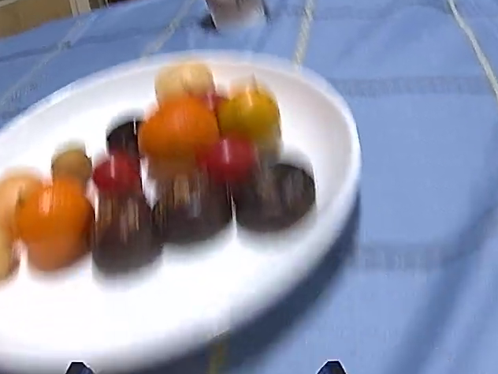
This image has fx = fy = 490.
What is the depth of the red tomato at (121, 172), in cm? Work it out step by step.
True size ≈ 2.7 cm
Opposite edges: (92, 176), (140, 170)
Size in pixels = √((140 − 92)² + (176 − 170)²) = 48 px
Distance from the camera = focal length × true size ÷ size in pixels = 490 × 2.7 ÷ 48 = 27.6 cm
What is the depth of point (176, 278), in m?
0.231
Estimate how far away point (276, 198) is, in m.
0.223
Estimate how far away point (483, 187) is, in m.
0.227
